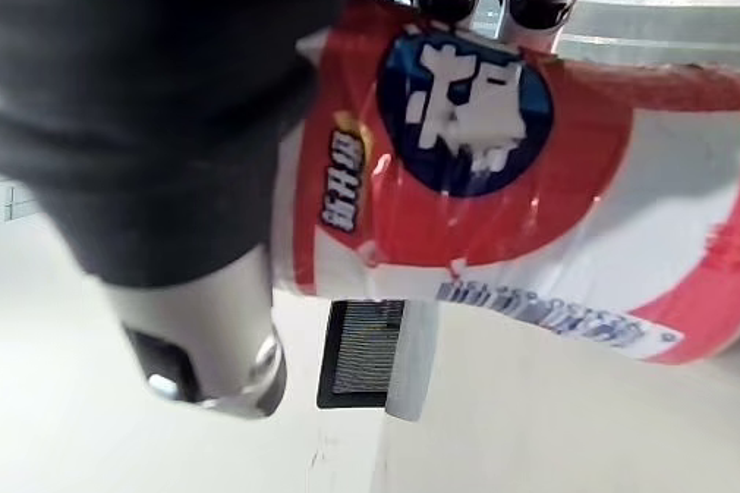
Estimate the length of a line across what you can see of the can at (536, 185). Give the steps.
Real span ~ 5.3 cm
Edge pixels: (511, 317), (561, 61)
Span in pixels = sqrt((561 - 511)**2 + (317 - 61)**2) = 261 px
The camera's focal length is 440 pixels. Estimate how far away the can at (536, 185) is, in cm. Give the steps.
Depth = focal length * real span / span in pixels = 440 * 5.3 / 261 = 8.9 cm
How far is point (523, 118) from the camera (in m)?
0.081
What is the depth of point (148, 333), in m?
0.070
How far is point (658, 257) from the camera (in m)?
0.082
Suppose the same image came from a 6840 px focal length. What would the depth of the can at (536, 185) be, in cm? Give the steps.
Depth = focal length * real span / span in pixels = 6840 * 5.3 / 261 = 138.9 cm
